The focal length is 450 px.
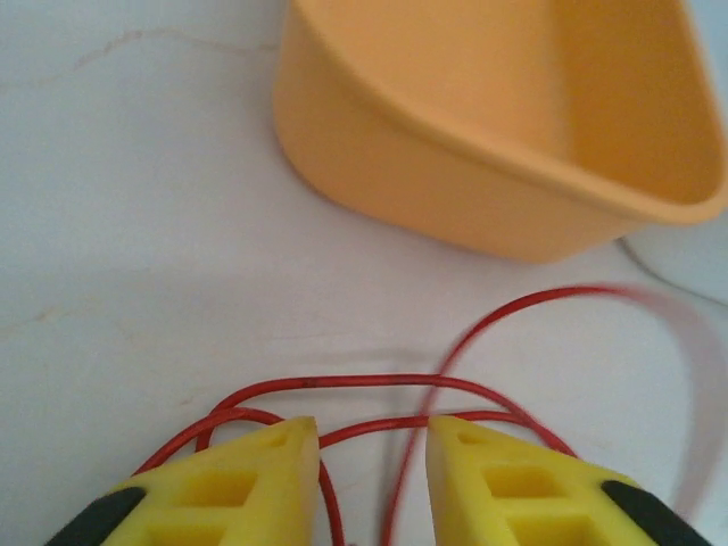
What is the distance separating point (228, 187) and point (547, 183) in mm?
98

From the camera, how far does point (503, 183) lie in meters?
0.12

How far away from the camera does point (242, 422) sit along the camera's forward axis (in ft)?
0.40

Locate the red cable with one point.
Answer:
[375,380]

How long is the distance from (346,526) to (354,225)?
95mm

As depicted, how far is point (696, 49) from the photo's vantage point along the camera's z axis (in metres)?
0.18

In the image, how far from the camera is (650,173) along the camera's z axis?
6.85 inches

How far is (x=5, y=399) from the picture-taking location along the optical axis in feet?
0.34

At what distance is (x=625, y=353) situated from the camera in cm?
18.9

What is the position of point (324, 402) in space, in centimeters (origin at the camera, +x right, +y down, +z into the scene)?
(-1.2, 3.9, 13.3)

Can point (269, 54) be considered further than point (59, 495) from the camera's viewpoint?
Yes

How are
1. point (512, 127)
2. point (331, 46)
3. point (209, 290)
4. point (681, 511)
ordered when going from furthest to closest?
point (512, 127), point (681, 511), point (209, 290), point (331, 46)

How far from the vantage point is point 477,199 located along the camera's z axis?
13.2 cm

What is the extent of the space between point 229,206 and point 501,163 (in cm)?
8.5

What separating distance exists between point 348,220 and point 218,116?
0.06 metres

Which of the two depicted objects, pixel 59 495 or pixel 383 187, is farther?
pixel 383 187

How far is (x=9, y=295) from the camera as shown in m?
0.11

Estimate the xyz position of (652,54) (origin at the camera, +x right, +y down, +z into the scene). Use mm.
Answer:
(125, -95, 193)
